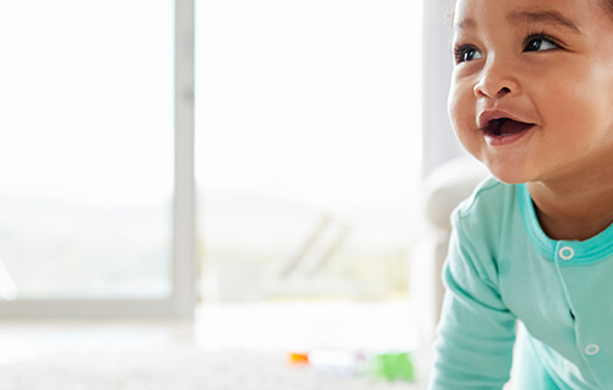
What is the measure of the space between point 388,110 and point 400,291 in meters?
0.89

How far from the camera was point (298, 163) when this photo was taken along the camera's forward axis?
12.6ft

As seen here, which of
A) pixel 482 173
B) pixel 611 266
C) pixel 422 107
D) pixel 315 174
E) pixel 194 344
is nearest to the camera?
pixel 611 266

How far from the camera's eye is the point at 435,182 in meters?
1.98

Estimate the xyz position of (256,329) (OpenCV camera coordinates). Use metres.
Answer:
(-0.16, 0.44, 2.87)

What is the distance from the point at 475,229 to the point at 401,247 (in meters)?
3.21

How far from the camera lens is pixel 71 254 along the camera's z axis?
3.35 meters

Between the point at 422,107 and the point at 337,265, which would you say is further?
the point at 337,265

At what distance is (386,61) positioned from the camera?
354cm

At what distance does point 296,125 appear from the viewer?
377 cm

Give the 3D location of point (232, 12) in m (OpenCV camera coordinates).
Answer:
(-0.29, -0.73, 3.59)

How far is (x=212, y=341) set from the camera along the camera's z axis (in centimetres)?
252

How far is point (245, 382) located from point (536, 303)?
912 millimetres

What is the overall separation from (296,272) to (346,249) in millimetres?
242

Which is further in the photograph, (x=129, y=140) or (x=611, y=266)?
(x=129, y=140)

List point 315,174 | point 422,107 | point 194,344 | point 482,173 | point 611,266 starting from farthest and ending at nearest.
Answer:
1. point 315,174
2. point 422,107
3. point 194,344
4. point 482,173
5. point 611,266

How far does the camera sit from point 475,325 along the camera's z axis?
82 cm

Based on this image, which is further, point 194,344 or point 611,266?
point 194,344

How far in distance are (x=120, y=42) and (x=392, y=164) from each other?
120 centimetres

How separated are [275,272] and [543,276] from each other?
316 cm

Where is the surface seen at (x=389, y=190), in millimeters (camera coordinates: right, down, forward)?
(356, -18, 3799)

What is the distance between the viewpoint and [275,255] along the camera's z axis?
3949 mm

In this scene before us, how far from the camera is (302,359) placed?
1.79 m
